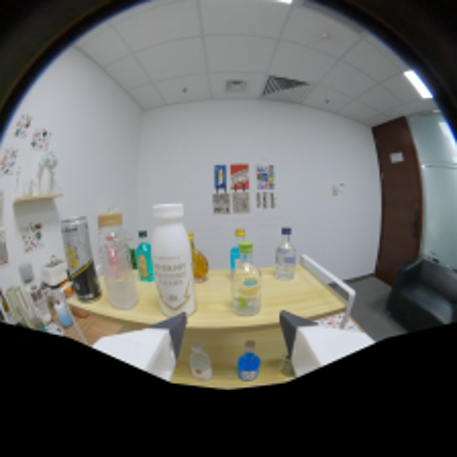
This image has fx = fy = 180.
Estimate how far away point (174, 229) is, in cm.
20.3
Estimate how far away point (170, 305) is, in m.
0.206
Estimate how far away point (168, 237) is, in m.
0.199
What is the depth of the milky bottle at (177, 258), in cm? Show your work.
Real size ≈ 4.5 cm
Edge pixels: (154, 261), (191, 257)
Apparent size = sqrt((191 - 154)^2 + (261 - 257)^2) = 37 px
Depth = focal length * real size / apparent size = 180 * 4.5 / 37 = 21.9 cm
